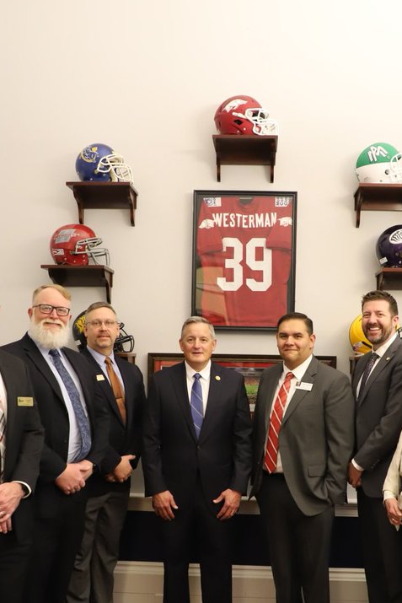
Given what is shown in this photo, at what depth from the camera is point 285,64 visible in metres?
4.18

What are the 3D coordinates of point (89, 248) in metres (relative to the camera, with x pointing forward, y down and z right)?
(3.93, -0.31, -0.67)

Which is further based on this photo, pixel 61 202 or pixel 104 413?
pixel 61 202

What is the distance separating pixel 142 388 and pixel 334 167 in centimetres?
184

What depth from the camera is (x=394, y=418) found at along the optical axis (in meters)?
3.05

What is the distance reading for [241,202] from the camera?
4.09 m

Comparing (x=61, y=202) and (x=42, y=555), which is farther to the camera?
(x=61, y=202)

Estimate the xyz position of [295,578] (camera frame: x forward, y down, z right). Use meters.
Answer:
(3.30, 1.52, 0.52)

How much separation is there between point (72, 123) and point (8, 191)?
1.95 feet

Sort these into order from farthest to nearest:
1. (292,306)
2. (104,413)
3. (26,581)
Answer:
1. (292,306)
2. (104,413)
3. (26,581)

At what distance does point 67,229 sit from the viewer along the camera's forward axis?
3.94 meters

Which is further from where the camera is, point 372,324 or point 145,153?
point 145,153

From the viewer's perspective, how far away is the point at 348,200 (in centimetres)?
405

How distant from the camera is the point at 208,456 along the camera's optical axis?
3.30 m

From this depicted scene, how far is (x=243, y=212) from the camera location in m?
4.08

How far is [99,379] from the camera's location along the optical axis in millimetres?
3353

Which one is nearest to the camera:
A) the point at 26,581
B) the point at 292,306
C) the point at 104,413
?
the point at 26,581

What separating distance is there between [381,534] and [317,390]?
0.80 metres

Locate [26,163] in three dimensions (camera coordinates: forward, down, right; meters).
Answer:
(4.26, -0.87, -1.11)

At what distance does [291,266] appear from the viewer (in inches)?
158

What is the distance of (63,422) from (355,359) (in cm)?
183

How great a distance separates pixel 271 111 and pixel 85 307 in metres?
1.71

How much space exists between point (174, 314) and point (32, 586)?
6.19 ft
